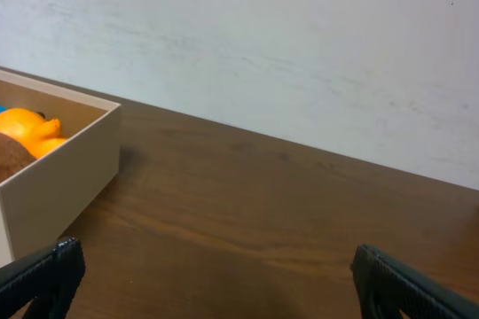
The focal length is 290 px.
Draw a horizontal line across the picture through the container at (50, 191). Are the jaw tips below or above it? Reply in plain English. The jaw tips appear below the container at (50, 191) in the picture.
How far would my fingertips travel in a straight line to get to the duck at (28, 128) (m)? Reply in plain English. The straight-line distance between the gripper tips and the duck at (28, 128) is 0.308 meters.
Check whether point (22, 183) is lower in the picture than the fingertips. No.
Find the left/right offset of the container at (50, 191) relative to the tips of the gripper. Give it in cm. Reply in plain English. The horizontal offset in the image from the tool tip to the container at (50, 191) is 15.0 centimeters left.
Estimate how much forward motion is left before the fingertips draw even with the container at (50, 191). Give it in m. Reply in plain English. Looking down the gripper's axis, the fingertips are behind the container at (50, 191) by 0.149 meters.
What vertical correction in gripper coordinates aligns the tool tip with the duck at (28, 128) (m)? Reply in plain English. The gripper's vertical error to the duck at (28, 128), expressed in its own frame, is 0.030 meters down.
